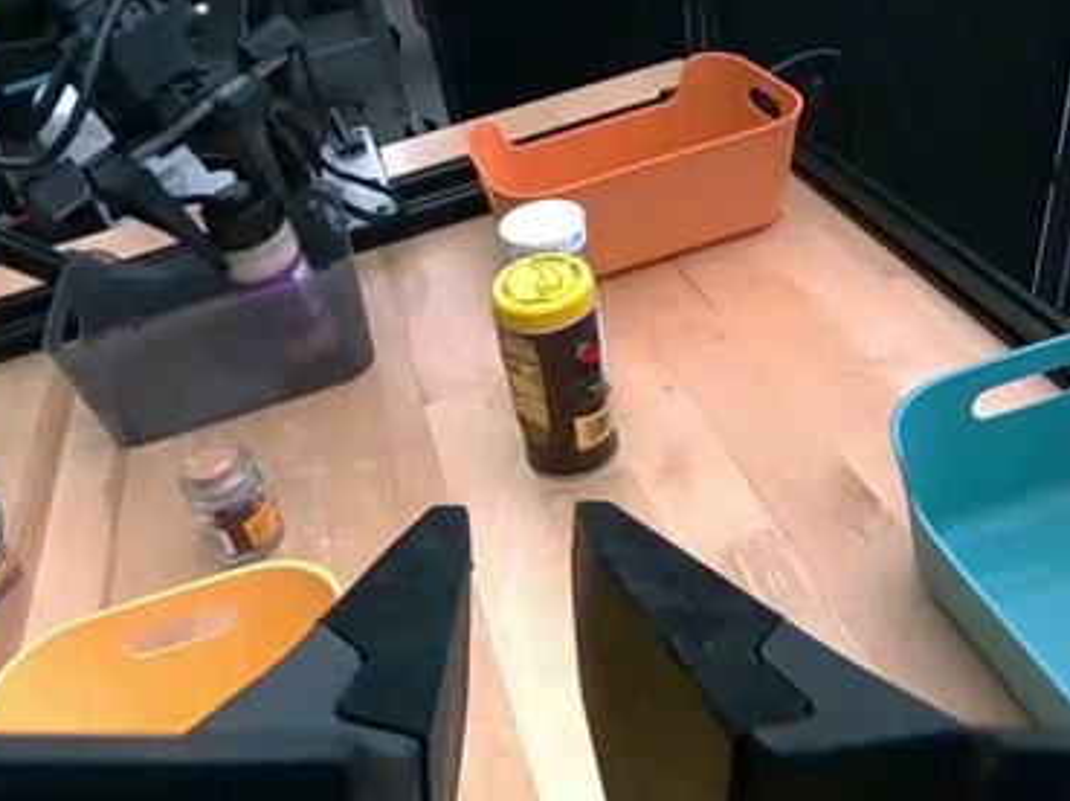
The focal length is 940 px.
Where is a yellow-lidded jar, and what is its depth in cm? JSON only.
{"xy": [549, 329], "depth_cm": 42.9}
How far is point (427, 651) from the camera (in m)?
0.070
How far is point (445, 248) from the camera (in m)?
0.705
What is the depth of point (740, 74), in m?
0.649
